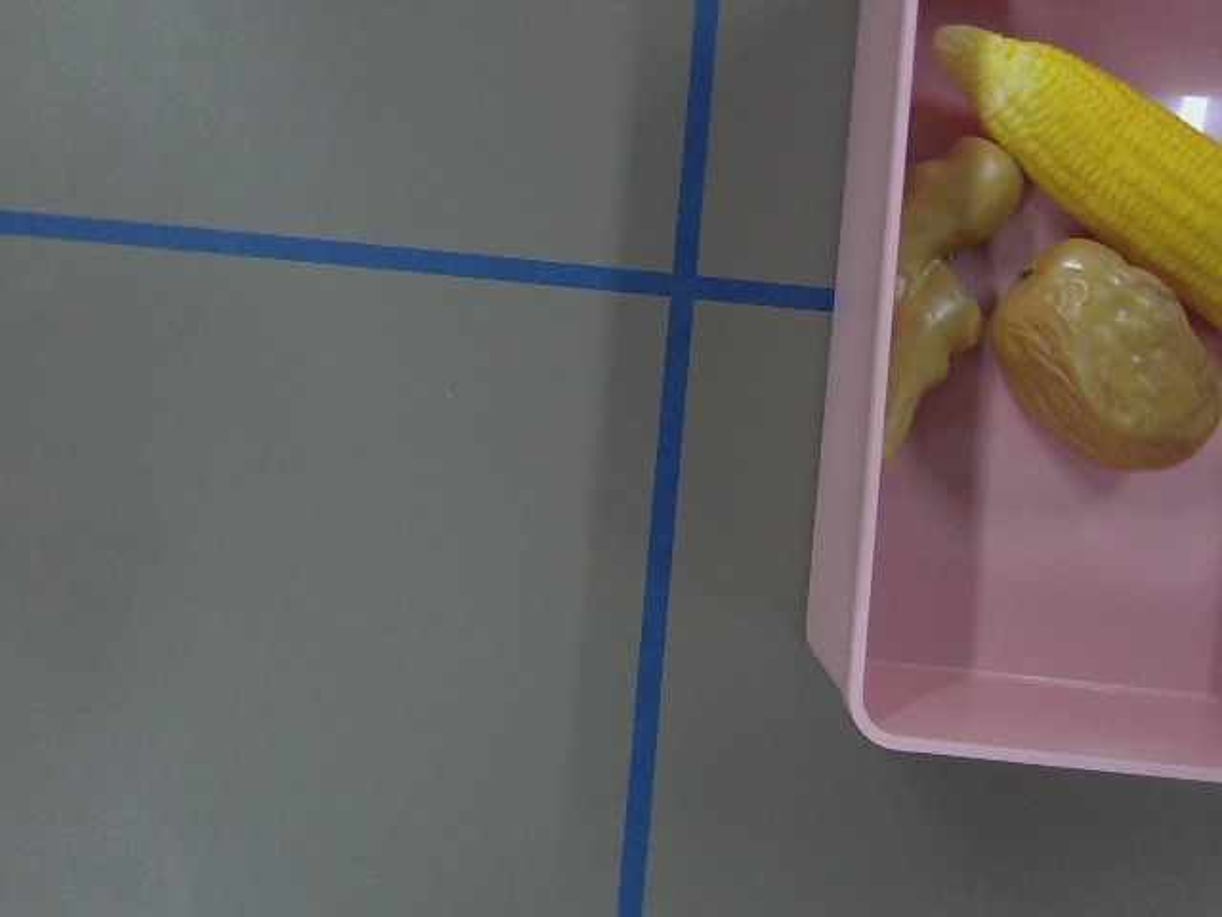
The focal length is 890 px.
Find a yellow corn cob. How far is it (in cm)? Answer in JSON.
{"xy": [1131, 170], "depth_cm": 33.1}
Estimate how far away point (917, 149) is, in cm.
37.0
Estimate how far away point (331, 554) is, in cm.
36.2
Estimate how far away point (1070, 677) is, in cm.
36.0
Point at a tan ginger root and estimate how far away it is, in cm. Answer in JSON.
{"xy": [961, 195], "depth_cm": 34.5}
